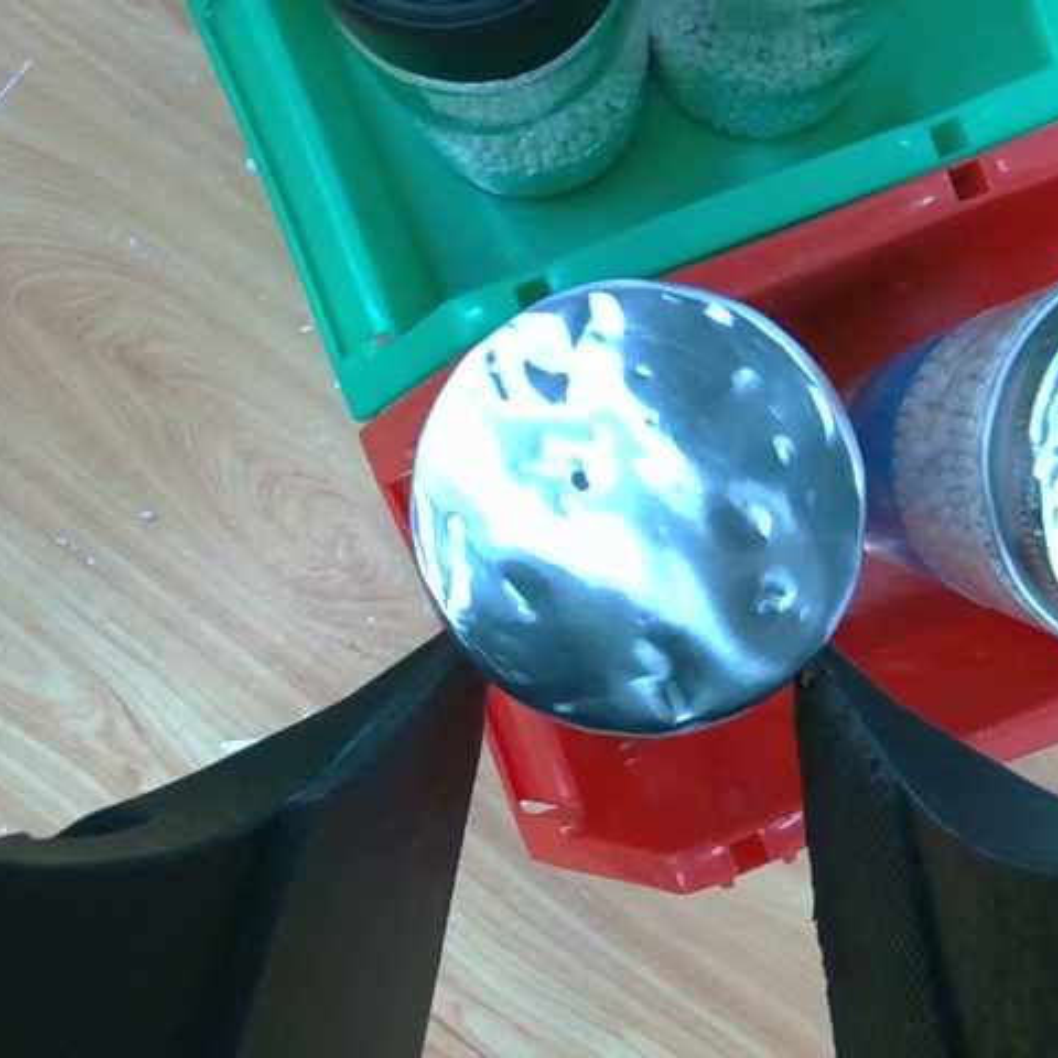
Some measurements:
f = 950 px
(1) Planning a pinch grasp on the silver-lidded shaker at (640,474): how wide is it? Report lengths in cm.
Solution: Around 5 cm.
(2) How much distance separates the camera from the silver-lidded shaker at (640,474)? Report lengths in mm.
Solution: Around 112 mm.
